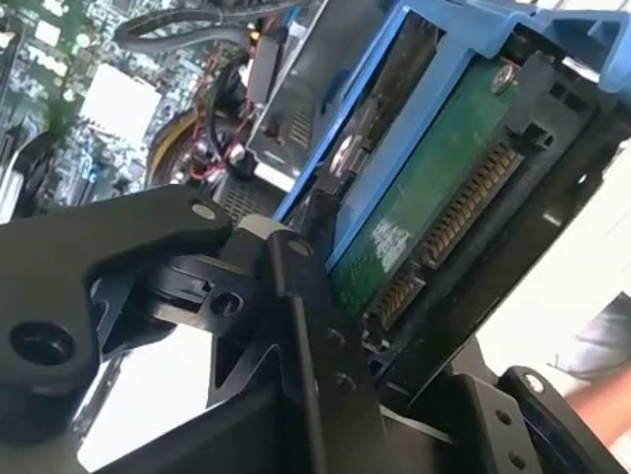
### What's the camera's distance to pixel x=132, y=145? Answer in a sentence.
Seen from the camera, pixel x=132, y=145 lies at a depth of 42.3 cm.

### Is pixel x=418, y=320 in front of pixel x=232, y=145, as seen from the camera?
Yes.

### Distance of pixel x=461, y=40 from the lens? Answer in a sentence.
The distance from the camera to pixel x=461, y=40 is 11.9 cm.

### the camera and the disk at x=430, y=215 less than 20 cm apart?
Yes.

